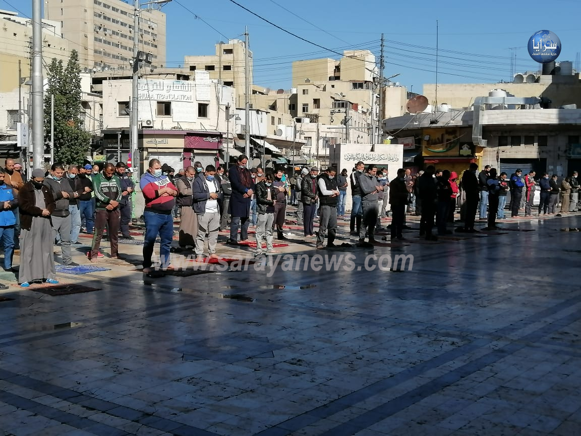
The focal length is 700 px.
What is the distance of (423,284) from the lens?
1053cm

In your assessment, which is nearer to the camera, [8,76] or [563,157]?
[563,157]

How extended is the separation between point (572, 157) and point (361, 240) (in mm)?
26653

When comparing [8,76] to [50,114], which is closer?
[50,114]

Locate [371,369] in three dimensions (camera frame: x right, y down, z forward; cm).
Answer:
(70, 129, 595)

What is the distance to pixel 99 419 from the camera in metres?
4.70

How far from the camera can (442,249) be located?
15391 mm

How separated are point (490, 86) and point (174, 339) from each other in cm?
5148

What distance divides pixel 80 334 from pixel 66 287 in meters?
2.88

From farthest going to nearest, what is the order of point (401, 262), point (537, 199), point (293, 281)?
point (537, 199), point (401, 262), point (293, 281)

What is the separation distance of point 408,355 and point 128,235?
1169 cm

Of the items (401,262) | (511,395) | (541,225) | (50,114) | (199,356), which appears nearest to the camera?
(511,395)

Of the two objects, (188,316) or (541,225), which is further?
(541,225)

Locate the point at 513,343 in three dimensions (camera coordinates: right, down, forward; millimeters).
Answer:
(2215, 1247, 6922)

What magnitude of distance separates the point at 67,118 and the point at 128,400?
48.1 metres

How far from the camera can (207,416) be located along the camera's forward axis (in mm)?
4785

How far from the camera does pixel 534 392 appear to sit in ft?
17.6

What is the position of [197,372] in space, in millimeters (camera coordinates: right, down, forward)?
(-775, 1291, 5828)

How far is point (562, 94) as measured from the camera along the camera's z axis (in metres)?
50.6

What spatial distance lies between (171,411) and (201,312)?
345 cm

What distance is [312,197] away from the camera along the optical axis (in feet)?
55.5

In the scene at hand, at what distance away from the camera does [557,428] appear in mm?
4594

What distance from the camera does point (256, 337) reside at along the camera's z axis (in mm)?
7059
